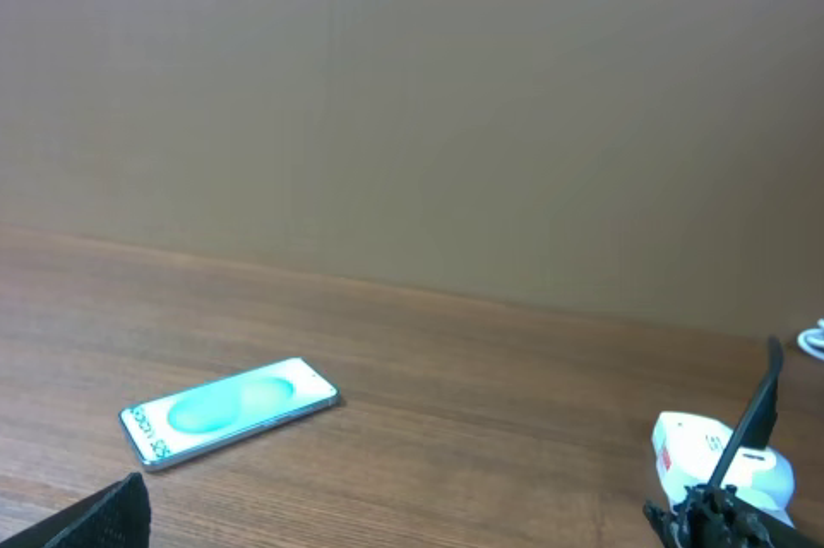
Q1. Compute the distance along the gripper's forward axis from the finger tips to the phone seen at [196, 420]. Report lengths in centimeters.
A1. 24.5 cm more.

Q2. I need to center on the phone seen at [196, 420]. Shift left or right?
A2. I'm going with left.

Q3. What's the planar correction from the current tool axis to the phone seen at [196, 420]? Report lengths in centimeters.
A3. It's 15.6 cm to the left and 16.1 cm down in the gripper's frame.

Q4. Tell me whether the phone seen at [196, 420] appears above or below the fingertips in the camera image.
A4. In the camera image, the phone seen at [196, 420] is above the fingertips.

